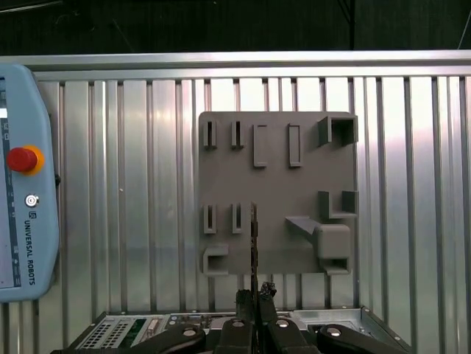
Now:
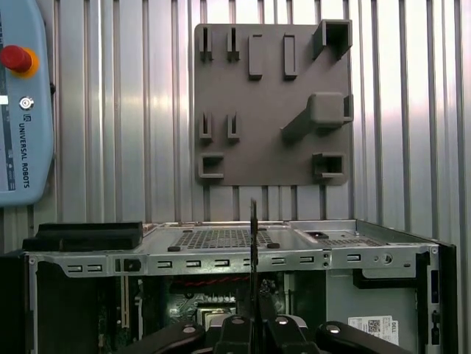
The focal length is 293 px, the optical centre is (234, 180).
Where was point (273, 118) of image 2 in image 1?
[278, 206]
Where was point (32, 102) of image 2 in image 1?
[37, 198]
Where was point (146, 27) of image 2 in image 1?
[150, 113]
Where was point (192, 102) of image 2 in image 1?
[196, 189]
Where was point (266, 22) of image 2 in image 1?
[270, 108]
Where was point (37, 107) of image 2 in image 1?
[43, 204]
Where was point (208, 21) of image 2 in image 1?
[212, 104]
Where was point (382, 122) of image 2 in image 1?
[387, 207]
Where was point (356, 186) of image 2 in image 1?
[361, 273]
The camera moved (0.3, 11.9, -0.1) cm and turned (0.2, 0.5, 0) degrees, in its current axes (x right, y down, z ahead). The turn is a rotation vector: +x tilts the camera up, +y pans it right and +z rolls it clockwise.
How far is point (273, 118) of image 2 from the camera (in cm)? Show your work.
In image 1: (278, 206)
Lens distortion: small
Corrected for the turn = (278, 206) rotated by (-0.2, -0.5, 0) degrees = (275, 207)
Disparity in y = 207 − 118 = 89 px
Pixels from centre = 207 − 180 = 27 px
Depth = (focal length × move down − pixels from centre × move ahead) ÷ disparity = (293 × 11.9 − 27 × (-0.1)) ÷ 89 = (3486.7 − (-2.7)) ÷ 89 = 3489.4 ÷ 89 = 39.2 cm
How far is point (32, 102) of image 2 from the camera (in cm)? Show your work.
In image 1: (37, 198)
Lens distortion: small
Corrected for the turn = (37, 198) rotated by (-0.2, -0.5, 0) degrees = (33, 199)
Disparity in y = 199 − 102 = 97 px
Pixels from centre = 199 − 180 = 19 px
Depth = (focal length × move down − pixels from centre × move ahead) ÷ disparity = (293 × 11.9 − 19 × (-0.1)) ÷ 97 = (3486.7 − (-1.9)) ÷ 97 = 3488.6 ÷ 97 = 36.0 cm
